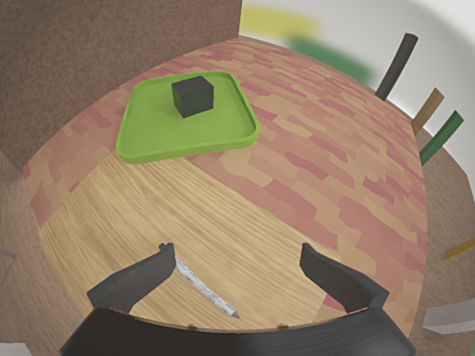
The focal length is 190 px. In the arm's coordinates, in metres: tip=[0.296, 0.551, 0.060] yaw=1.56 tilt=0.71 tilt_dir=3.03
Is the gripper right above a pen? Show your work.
Pen: pixel (204, 287)
Spot straight below the gripper: (230, 268)
Error right in the image ≈ -0.031 m
Error up in the image ≈ -0.026 m
Image right, in the arm's axes = (cos(yaw), sin(yaw)) = (cos(1.56), sin(1.56)) = (0.011, 1.000)
Image up, in the arm's axes = (-sin(yaw), cos(yaw)) = (-1.000, 0.011)
Move = error right * image right + error up * image up = -0.031 * (0.011, 1.000) + (-0.026) * (-1.000, 0.011) = (0.026, -0.031) m
Goal = tip + move = (0.296, 0.551) + (0.026, -0.031) = (0.322, 0.520) m
Length of the move = sqrt(0.026^2 + (-0.031)^2) = 0.040 m
Lined up (within 0.02 m)? 0.040 >= 0.02, so no
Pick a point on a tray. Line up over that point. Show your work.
Tray: pixel (170, 128)
Spot straight below the gripper: (230, 268)
Error right in the image ≈ -0.122 m
Error up in the image ≈ 0.239 m
Image right, in the arm's axes = (cos(yaw), sin(yaw)) = (cos(1.56), sin(1.56)) = (0.011, 1.000)
Image up, in the arm's axes = (-sin(yaw), cos(yaw)) = (-1.000, 0.011)
Move = error right * image right + error up * image up = -0.122 * (0.011, 1.000) + 0.239 * (-1.000, 0.011) = (-0.240, -0.119) m
Goal = tip + move = (0.296, 0.551) + (-0.240, -0.119) = (0.056, 0.432) m
Length of the move = sqrt((-0.240)^2 + (-0.119)^2) = 0.268 m
Lined up before moving (within 0.02 m)? 0.268 >= 0.02, so no
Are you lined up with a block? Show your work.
Block: pixel (192, 95)
Spot straight below the gripper: (230, 268)
Error right in the image ≈ -0.082 m
Error up in the image ≈ 0.282 m
Image right, in the arm's axes = (cos(yaw), sin(yaw)) = (cos(1.56), sin(1.56)) = (0.011, 1.000)
Image up, in the arm's axes = (-sin(yaw), cos(yaw)) = (-1.000, 0.011)
Move = error right * image right + error up * image up = -0.082 * (0.011, 1.000) + 0.282 * (-1.000, 0.011) = (-0.283, -0.079) m
Goal = tip + move = (0.296, 0.551) + (-0.283, -0.079) = (0.013, 0.472) m
Length of the move = sqrt((-0.283)^2 + (-0.079)^2) = 0.294 m
Lined up (within 0.02 m)? 0.294 >= 0.02, so no
